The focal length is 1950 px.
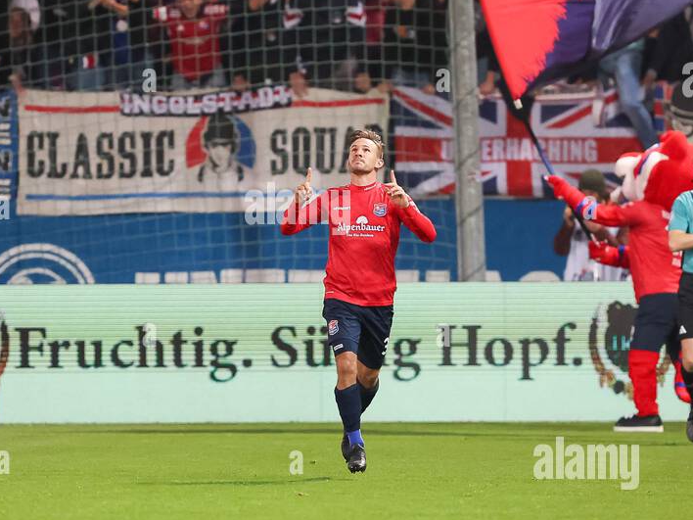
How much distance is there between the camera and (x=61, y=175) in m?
18.0

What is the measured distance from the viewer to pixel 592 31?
15.4 m

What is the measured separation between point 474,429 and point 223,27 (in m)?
5.52

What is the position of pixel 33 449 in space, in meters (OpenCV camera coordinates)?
(-2.18, 1.31, 13.55)

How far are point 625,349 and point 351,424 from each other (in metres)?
5.80

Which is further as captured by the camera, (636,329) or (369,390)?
(636,329)

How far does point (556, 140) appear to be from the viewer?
18.1 metres

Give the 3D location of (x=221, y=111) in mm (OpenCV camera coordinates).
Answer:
(-1160, -1383, 18145)

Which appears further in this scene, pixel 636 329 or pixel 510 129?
pixel 510 129

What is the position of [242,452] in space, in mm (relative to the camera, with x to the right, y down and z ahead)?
(-697, 1289, 13061)

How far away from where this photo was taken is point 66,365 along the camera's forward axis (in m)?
16.5

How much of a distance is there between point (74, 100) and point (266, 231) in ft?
7.19

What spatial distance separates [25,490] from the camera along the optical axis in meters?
10.3

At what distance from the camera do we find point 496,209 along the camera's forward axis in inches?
708

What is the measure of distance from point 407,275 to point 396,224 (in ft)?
22.0

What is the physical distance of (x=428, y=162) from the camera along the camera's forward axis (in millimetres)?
18069

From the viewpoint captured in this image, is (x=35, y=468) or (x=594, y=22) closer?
(x=35, y=468)

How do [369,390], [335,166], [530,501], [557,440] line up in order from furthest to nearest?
[335,166] → [557,440] → [369,390] → [530,501]

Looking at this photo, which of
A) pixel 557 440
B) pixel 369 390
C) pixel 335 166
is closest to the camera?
pixel 369 390

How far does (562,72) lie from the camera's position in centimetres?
1532

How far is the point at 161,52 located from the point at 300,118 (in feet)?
6.66

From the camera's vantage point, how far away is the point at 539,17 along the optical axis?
15.3 meters

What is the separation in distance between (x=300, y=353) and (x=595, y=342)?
248 centimetres
